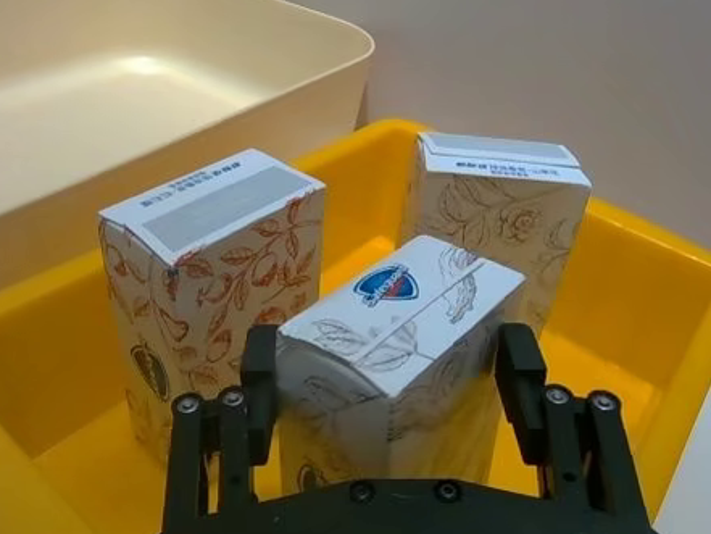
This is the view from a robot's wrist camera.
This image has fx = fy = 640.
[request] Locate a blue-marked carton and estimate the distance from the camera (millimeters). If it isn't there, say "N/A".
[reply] (390, 320), 158 millimetres
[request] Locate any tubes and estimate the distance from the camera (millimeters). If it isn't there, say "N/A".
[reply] N/A
